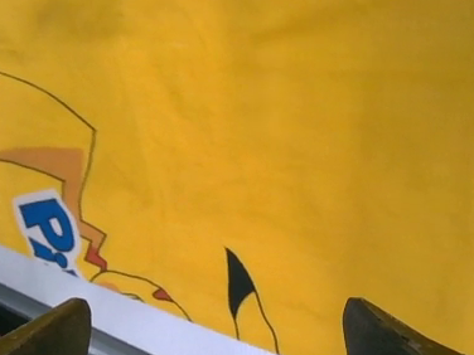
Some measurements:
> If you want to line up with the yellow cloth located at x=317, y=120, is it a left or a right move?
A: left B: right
B
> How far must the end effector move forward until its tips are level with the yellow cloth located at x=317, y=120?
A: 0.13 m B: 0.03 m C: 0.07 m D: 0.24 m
A
